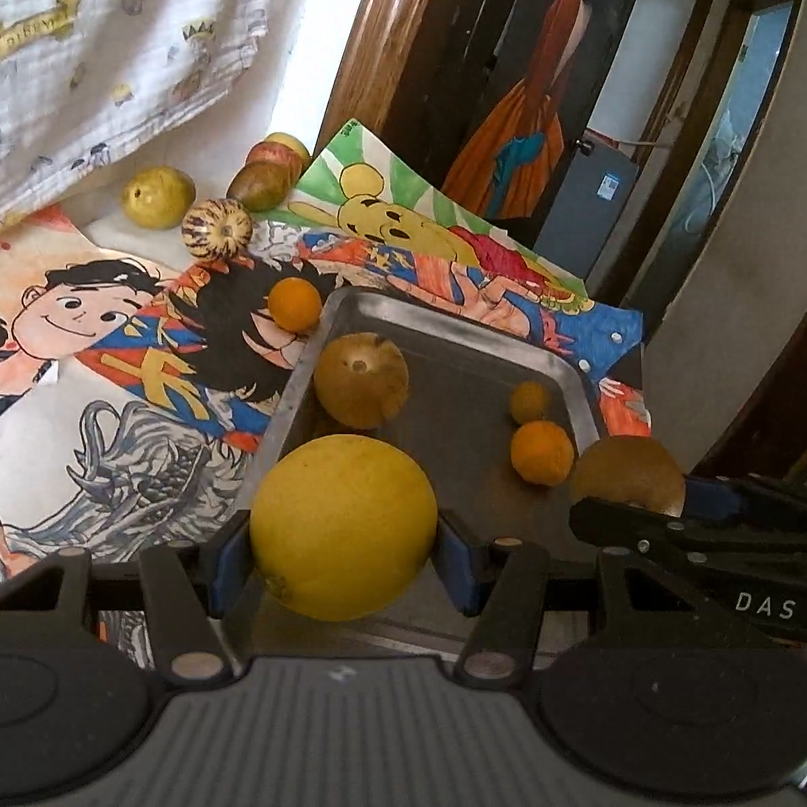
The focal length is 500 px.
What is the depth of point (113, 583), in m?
0.087
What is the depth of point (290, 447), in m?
0.230
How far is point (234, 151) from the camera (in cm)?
52.5
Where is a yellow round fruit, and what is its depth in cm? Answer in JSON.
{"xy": [345, 514], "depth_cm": 12.2}
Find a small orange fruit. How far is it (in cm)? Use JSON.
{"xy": [542, 450], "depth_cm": 25.8}
